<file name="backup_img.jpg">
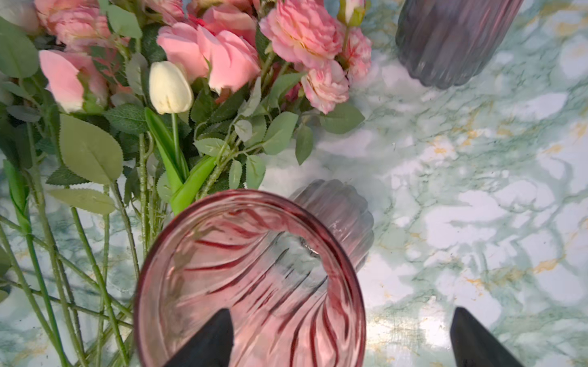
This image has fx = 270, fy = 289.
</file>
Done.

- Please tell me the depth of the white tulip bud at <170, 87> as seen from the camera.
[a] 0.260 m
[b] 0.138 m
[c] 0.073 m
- [a]
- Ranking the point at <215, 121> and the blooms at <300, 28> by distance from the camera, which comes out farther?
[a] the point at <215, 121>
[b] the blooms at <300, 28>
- [a]
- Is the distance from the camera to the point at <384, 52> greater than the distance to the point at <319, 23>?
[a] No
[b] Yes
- [b]
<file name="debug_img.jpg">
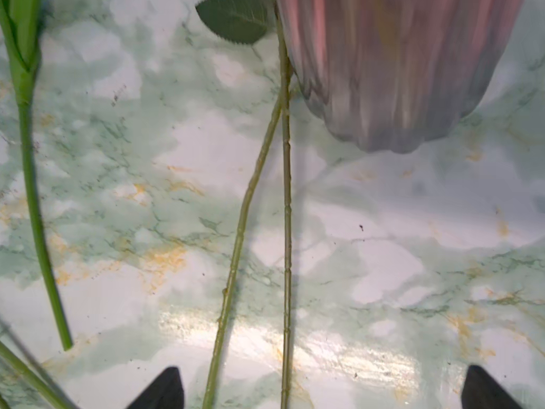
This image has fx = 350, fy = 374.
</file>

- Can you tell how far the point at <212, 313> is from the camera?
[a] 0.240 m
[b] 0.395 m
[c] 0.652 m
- [a]
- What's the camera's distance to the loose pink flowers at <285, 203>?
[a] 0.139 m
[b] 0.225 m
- [b]
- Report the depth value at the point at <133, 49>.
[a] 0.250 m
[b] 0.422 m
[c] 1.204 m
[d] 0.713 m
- [a]
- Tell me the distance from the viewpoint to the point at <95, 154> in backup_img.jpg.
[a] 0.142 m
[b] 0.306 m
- [b]
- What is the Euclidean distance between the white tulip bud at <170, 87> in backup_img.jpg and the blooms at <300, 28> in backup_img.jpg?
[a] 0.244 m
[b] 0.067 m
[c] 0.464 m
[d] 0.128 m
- [d]
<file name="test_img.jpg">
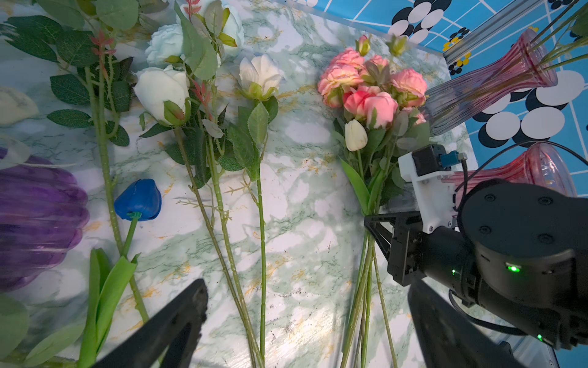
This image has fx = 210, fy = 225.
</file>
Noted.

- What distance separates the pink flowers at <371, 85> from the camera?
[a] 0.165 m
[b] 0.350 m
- [b]
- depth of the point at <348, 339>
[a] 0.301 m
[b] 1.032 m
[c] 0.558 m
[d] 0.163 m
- [a]
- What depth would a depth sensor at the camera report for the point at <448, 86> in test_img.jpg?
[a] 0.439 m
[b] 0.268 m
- [a]
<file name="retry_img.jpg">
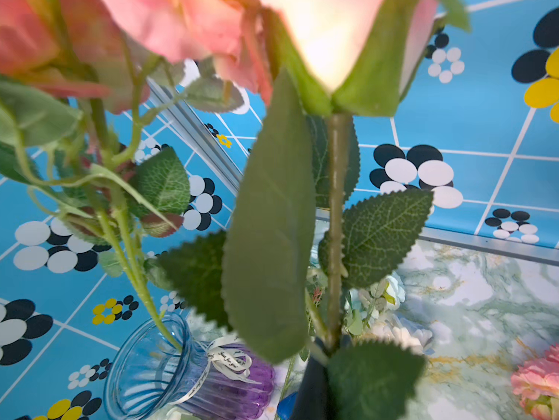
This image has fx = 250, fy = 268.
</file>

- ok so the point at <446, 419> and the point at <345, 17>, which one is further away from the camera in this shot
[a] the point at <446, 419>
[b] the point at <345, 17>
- [a]
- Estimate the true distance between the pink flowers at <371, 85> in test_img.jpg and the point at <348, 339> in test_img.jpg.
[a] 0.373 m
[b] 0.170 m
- [a]
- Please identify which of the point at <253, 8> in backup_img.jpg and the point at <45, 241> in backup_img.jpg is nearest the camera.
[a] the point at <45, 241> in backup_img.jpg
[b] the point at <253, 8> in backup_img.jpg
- [b]
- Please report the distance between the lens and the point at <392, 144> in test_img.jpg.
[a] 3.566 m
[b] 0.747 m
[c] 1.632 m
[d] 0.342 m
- [d]
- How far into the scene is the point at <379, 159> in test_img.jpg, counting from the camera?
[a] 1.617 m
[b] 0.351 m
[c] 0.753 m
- [b]
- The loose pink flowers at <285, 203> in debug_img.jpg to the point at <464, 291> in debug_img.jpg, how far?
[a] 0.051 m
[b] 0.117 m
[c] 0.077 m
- [b]
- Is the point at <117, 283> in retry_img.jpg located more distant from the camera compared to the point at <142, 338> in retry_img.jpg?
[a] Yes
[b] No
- [a]
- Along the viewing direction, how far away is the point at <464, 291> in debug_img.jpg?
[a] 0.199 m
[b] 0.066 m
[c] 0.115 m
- [a]
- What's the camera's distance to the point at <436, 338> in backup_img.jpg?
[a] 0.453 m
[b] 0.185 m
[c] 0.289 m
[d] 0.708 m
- [c]
